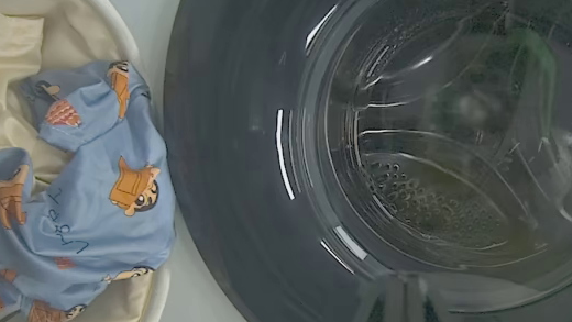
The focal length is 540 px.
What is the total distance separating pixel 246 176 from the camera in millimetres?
481

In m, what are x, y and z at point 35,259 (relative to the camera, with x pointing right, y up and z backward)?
(-0.150, -0.063, -0.368)

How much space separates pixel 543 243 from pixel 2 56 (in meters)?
0.430

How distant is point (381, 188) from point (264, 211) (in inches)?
4.26

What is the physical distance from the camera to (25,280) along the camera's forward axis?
1.317 ft

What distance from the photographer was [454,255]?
0.479m

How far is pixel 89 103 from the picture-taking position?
1.335 ft

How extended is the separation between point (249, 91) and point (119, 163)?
4.58 inches

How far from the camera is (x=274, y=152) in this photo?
1.592ft

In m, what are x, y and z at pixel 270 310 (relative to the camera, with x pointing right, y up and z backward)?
(-0.014, -0.134, -0.488)

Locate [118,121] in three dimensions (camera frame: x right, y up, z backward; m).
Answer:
(-0.115, 0.026, -0.426)

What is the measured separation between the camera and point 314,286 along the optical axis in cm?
48.6

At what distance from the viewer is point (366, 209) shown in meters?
0.506

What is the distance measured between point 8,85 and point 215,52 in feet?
0.457

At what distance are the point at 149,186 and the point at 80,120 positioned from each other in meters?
0.067

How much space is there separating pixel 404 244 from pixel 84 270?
263 mm

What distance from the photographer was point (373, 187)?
1.655 feet

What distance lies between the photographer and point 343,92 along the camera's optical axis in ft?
1.609
